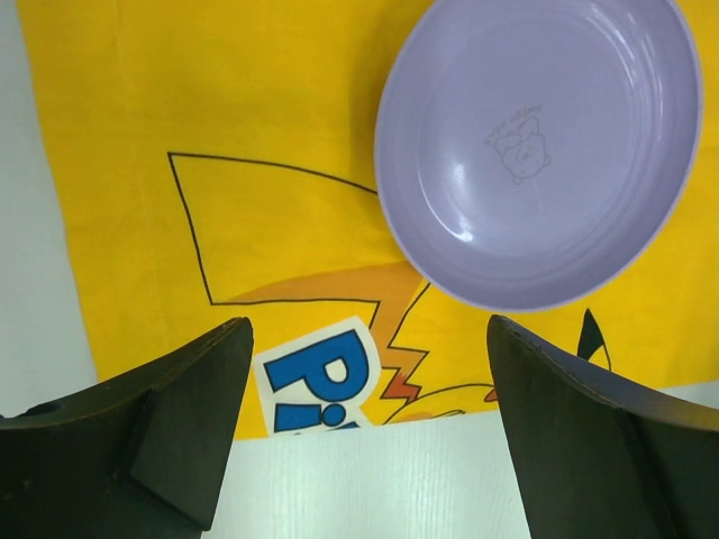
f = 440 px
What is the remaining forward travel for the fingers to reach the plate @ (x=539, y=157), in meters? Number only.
0.146
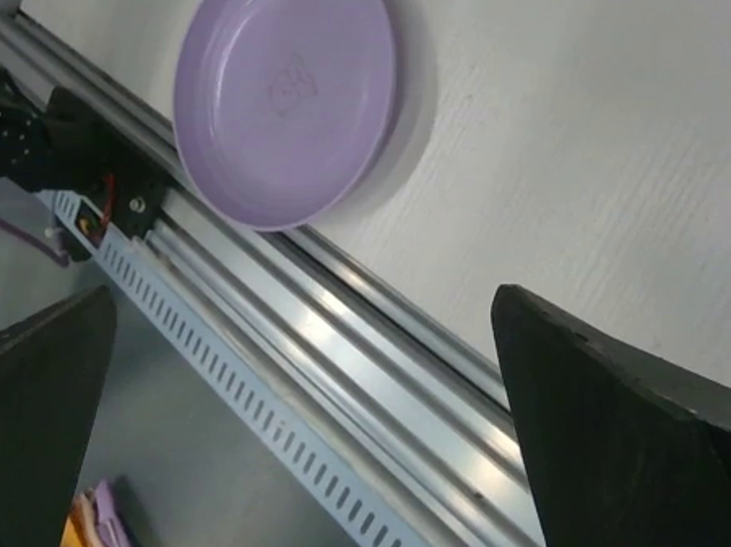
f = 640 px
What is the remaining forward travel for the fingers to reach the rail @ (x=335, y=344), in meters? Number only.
0.121
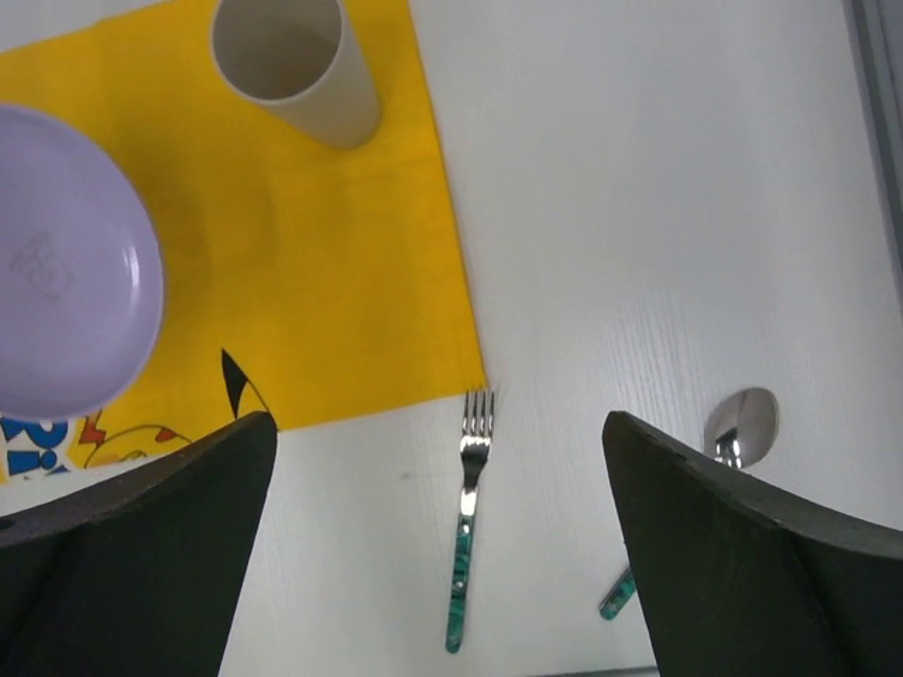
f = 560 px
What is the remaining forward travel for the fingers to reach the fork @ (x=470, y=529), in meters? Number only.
0.088
